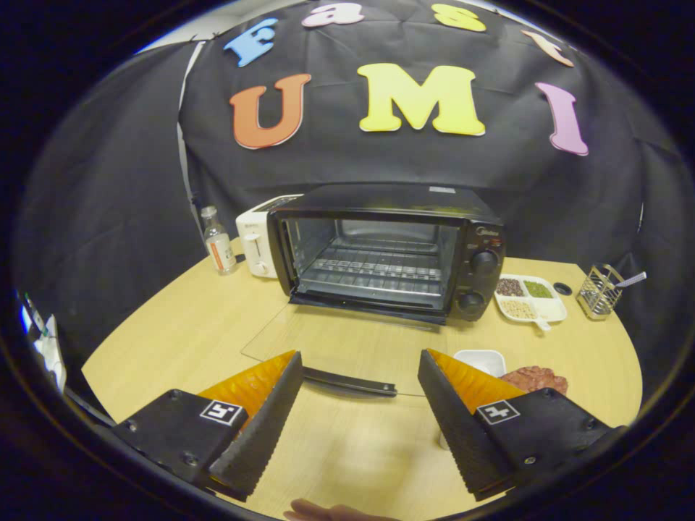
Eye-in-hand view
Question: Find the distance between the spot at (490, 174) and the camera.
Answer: It's roughly 53.9 cm from the lens.

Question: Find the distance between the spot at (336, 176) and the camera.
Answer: It's roughly 67.2 cm from the lens.

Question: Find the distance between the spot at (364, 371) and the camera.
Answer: It's roughly 28.3 cm from the lens.

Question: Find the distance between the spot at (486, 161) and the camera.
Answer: It's roughly 52.6 cm from the lens.

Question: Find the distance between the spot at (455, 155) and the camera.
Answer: It's roughly 54.8 cm from the lens.

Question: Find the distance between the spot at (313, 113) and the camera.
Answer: It's roughly 58.7 cm from the lens.

